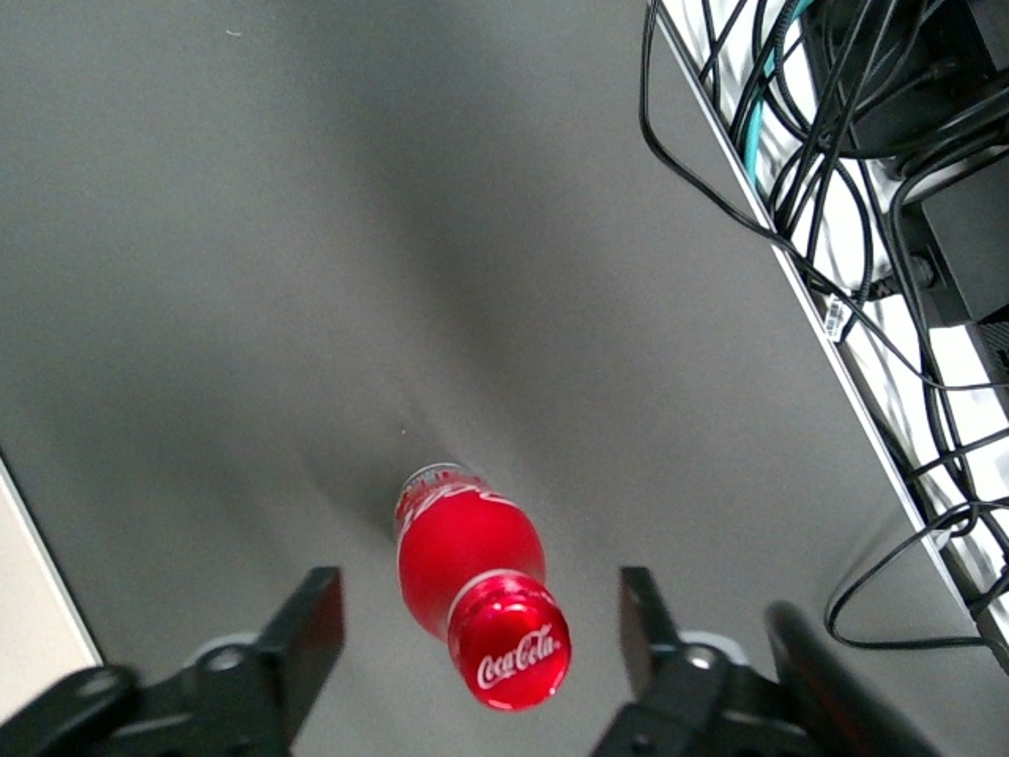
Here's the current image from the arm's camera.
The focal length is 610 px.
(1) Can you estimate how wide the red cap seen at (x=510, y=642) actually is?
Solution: 0.026 metres.
